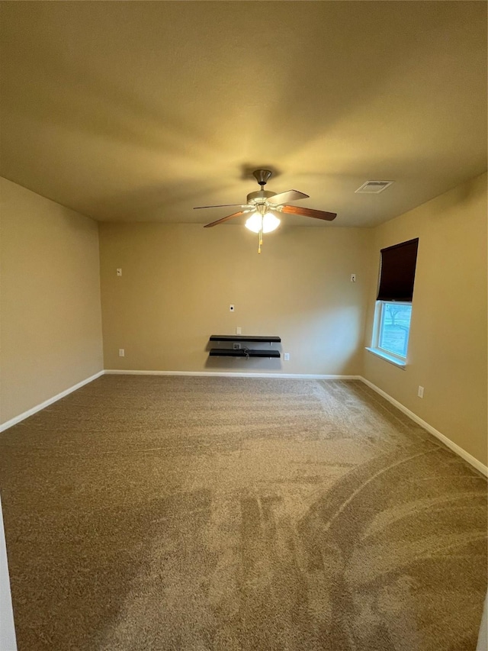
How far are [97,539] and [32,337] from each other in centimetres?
231

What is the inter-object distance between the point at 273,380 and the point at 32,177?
12.4ft

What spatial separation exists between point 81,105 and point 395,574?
3.05 meters

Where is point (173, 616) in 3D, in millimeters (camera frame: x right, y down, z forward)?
(-305, 1256, 1115)

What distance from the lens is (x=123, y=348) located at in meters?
4.27

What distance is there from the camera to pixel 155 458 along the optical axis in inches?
85.8

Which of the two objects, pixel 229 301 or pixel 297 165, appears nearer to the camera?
pixel 297 165

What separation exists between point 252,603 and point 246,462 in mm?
976

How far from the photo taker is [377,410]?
316cm

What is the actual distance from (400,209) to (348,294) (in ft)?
4.53

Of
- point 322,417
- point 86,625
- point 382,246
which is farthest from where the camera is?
point 382,246

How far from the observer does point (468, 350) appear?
7.45ft

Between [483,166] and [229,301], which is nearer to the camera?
[483,166]

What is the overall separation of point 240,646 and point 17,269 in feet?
11.0

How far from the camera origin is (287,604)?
1.17 meters

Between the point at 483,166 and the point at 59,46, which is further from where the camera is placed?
the point at 483,166

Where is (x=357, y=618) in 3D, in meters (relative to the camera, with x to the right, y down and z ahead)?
(0.50, 1.28, 1.13)

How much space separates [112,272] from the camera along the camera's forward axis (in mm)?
4121

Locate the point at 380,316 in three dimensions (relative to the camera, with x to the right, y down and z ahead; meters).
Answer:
(2.09, -0.14, 3.94)

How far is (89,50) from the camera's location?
1155 mm

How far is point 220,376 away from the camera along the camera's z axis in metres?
4.24

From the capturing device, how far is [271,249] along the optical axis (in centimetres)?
407

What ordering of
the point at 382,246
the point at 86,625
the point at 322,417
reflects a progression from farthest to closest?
the point at 382,246, the point at 322,417, the point at 86,625
